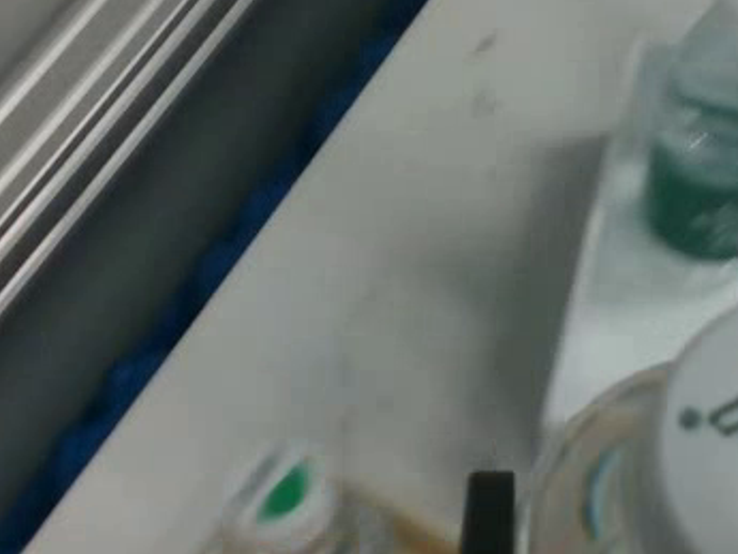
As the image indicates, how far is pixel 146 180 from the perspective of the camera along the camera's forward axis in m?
0.813

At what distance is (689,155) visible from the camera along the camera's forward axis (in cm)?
49.7

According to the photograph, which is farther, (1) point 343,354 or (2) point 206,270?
(2) point 206,270

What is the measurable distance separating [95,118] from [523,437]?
31.6 centimetres

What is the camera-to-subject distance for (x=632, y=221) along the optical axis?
1.905 ft

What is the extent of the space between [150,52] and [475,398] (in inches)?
12.09

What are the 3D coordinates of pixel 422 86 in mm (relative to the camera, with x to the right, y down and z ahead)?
(27, -97, 661)

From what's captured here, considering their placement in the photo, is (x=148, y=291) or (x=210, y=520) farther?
(x=148, y=291)

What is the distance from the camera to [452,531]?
54.4 cm

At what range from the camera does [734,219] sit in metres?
0.525

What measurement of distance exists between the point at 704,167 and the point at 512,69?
182 millimetres

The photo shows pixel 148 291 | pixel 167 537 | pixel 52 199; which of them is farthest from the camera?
pixel 148 291

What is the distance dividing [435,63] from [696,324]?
7.73 inches

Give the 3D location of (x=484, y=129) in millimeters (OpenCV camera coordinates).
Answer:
(58, -74, 644)

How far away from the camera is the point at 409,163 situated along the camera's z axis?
639mm

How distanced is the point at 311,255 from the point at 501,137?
0.369 feet

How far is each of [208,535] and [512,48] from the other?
291 millimetres

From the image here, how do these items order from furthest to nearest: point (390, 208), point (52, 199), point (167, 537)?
point (52, 199) → point (390, 208) → point (167, 537)

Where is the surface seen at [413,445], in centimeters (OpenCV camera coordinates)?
(2.0, 7.4, 56.6)

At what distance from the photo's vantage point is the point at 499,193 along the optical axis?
0.625m

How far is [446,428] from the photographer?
56.8cm

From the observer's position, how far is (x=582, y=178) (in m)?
0.624

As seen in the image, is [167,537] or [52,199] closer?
[167,537]
